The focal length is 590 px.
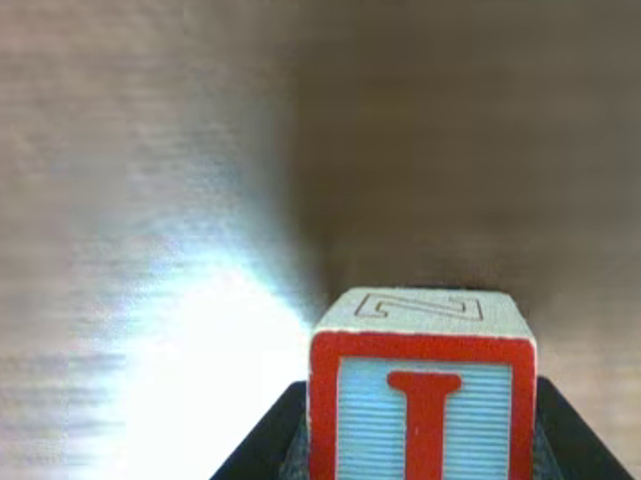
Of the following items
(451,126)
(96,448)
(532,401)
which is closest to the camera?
(532,401)

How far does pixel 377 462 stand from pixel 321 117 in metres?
0.055

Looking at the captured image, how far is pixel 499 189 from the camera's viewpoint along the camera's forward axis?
0.099 m

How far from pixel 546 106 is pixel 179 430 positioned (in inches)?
3.60

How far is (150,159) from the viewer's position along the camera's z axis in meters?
0.103

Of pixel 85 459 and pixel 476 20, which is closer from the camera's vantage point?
pixel 476 20

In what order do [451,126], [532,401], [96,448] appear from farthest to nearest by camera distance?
[96,448], [451,126], [532,401]

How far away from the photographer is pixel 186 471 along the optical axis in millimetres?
122

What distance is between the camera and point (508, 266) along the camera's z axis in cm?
10.3

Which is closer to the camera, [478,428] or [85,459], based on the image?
[478,428]

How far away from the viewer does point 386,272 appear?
106 millimetres

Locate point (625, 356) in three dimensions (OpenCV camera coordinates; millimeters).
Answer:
(59, 23, 106)

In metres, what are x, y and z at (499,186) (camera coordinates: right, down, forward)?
(0.031, -0.009, 0.099)

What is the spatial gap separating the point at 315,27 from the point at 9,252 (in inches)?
2.61

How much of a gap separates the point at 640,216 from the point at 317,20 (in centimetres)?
6.6

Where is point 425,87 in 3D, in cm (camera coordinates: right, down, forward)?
(1.8, -2.6, 9.5)

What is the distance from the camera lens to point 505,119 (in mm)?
95

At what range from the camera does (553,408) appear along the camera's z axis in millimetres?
79

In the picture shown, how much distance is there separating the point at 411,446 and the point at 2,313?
0.080 meters

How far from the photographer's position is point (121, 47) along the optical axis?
0.322 feet

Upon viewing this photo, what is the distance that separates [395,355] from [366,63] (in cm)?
4.8

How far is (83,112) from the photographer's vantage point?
10.2cm

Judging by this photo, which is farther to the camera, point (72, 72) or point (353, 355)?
point (72, 72)
